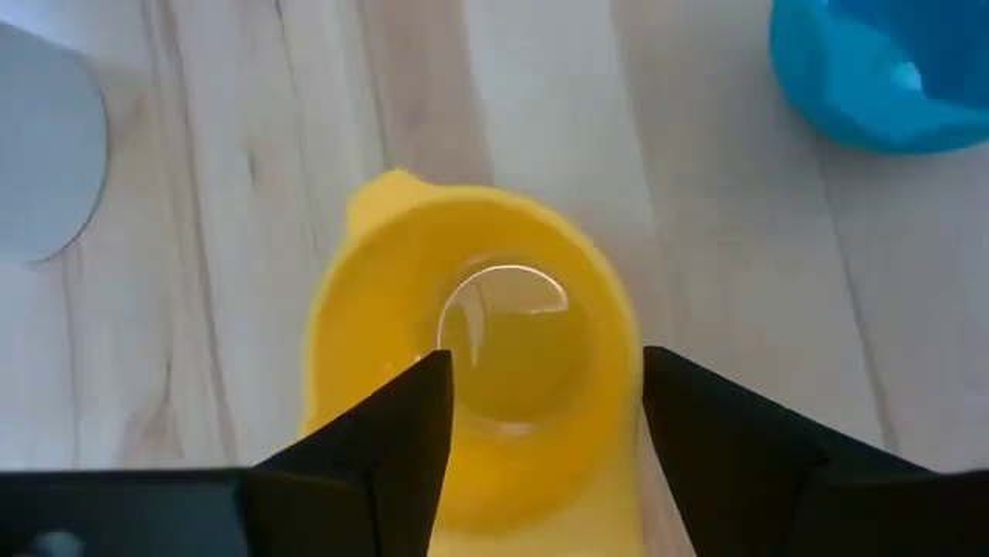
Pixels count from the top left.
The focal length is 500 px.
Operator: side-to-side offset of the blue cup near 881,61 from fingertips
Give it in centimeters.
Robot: 7.3 to the right
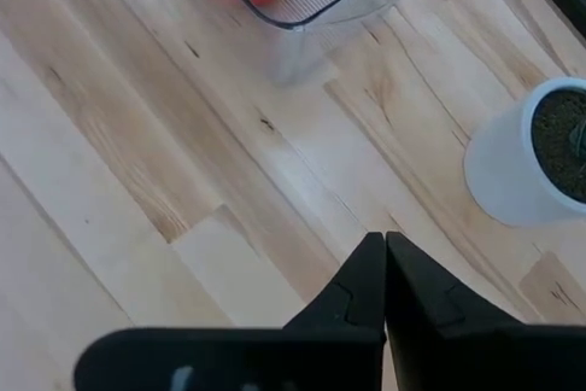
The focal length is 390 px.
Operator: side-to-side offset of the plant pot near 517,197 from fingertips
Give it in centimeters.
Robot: 10.8 to the right
